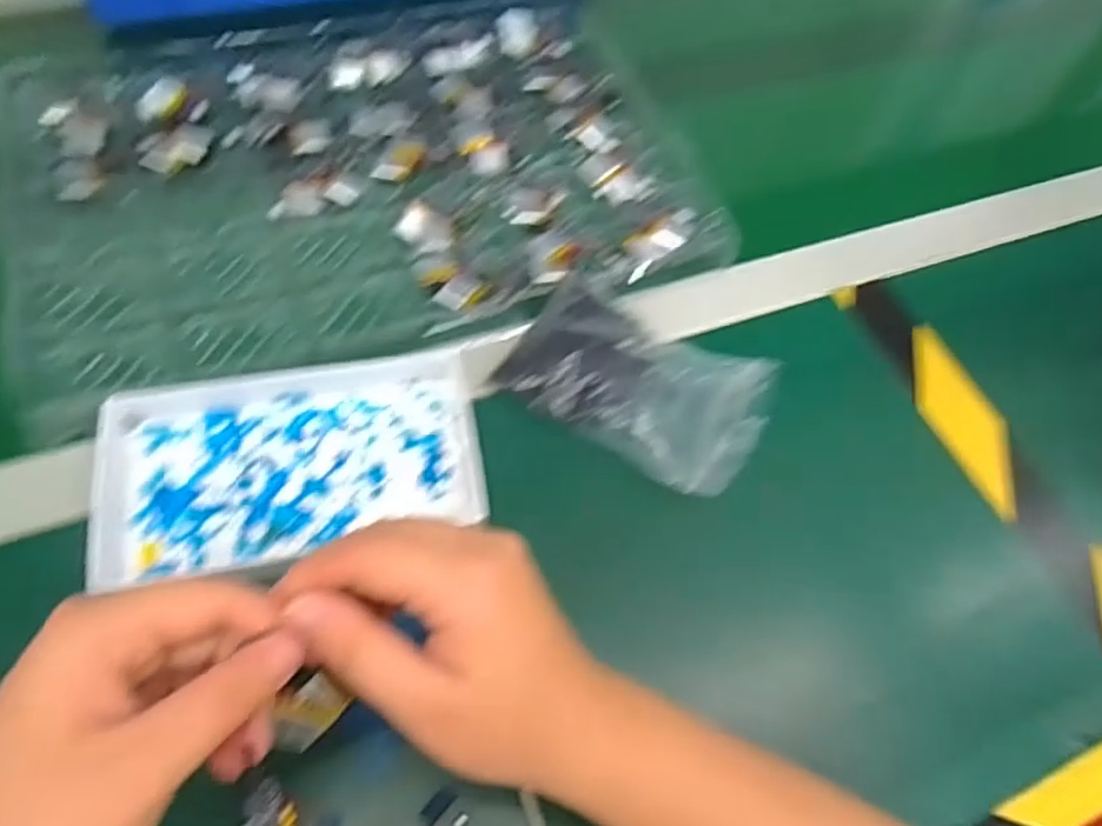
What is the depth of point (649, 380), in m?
0.397
